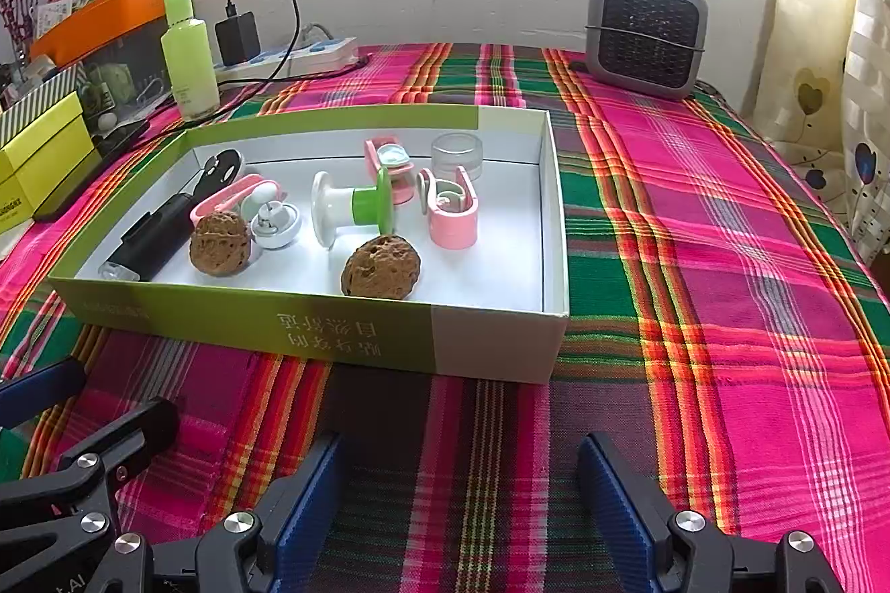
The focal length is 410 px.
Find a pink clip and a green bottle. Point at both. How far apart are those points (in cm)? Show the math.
Pink clip: pixel (450, 204), depth ≈ 17.7 cm
Green bottle: pixel (185, 43), depth ≈ 25.9 cm
Offset across the image ≈ 34.8 cm
Depth offset = 25.9 − 17.7 = 8.2 cm
Distance = √(offset across the image² + depth offset²) = √(34.8² + 8.2²) = 35.8 cm
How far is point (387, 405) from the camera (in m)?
0.13
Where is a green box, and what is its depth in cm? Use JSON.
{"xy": [409, 334], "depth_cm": 12.0}
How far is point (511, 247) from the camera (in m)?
0.18
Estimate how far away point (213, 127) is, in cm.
21.6
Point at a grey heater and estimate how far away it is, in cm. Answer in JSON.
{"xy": [648, 19], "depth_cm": 27.2}
